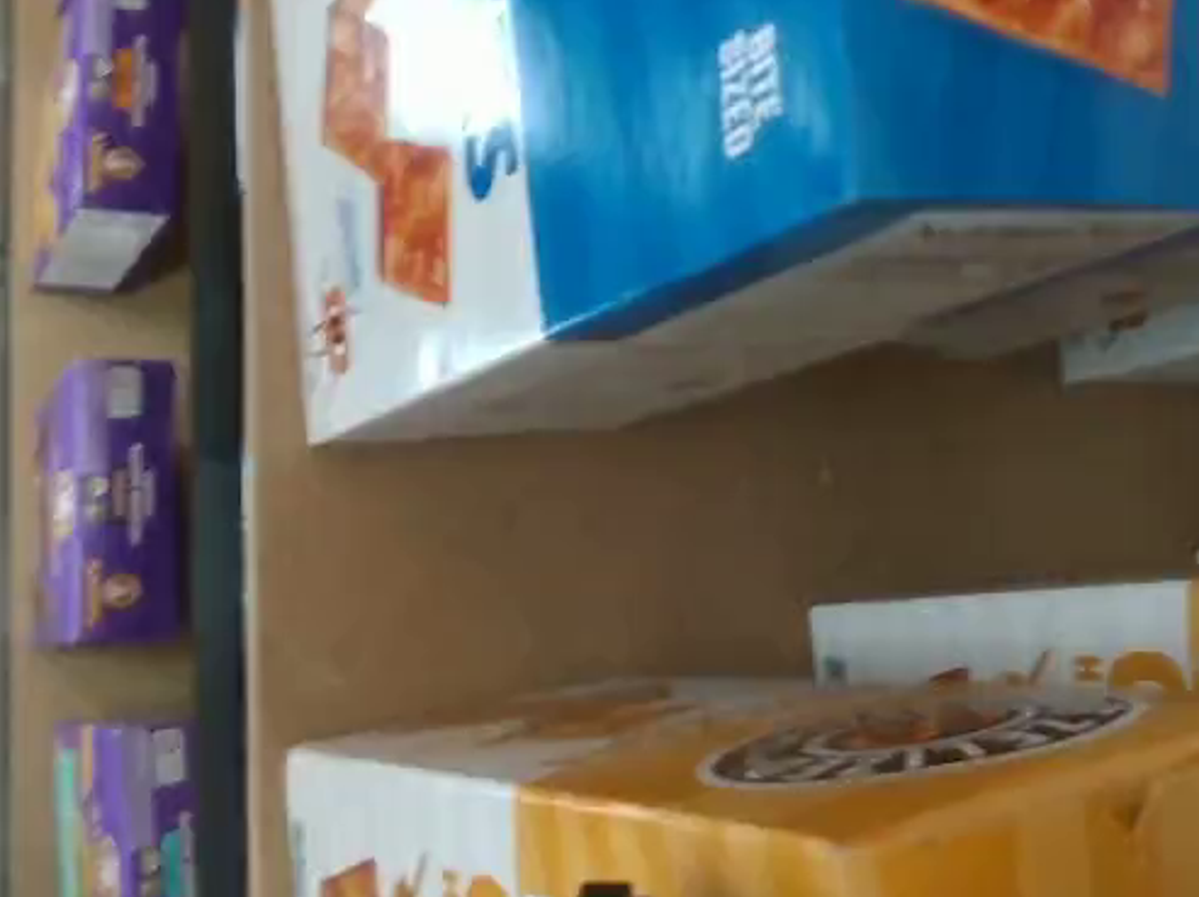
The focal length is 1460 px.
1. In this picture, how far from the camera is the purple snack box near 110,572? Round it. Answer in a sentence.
The camera is 28 in from the purple snack box near 110,572.
